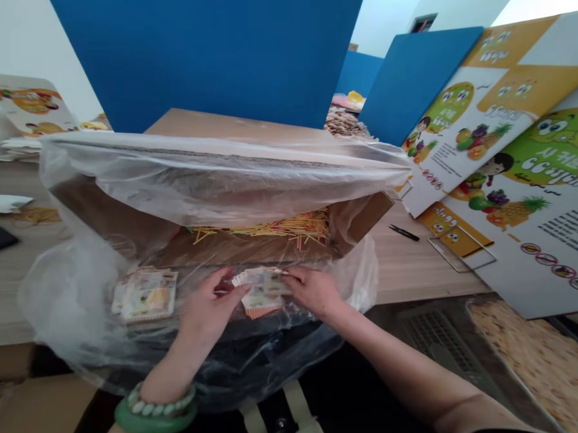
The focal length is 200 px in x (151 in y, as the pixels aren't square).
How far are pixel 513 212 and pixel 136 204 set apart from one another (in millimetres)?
719

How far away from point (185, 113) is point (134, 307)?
1.705 feet

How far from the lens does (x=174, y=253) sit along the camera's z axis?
426mm

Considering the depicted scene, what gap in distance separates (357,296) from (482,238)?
1.411 ft

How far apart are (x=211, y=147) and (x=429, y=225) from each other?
722mm

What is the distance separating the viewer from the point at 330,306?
0.938 ft

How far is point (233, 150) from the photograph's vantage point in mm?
225

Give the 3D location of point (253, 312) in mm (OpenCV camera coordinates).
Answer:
(-62, 228, 361)

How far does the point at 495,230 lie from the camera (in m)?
0.478

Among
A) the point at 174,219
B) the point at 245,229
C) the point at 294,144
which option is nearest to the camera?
the point at 174,219

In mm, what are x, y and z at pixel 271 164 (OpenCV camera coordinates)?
(-19, -75, 222)

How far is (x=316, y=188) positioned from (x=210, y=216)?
113 mm

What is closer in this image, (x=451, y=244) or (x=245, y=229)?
(x=245, y=229)

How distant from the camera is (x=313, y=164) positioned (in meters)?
0.237

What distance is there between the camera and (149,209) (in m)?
0.186

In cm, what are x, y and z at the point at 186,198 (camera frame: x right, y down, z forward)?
(-9.0, -2.0, 18.3)

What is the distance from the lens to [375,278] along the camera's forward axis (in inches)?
15.80

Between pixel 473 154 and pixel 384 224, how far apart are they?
339mm

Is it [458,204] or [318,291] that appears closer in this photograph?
[318,291]

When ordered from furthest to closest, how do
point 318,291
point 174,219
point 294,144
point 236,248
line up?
point 236,248 > point 318,291 > point 294,144 > point 174,219

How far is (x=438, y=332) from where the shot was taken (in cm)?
78.7

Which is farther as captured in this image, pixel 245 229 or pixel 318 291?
pixel 245 229

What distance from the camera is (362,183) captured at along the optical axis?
0.236m
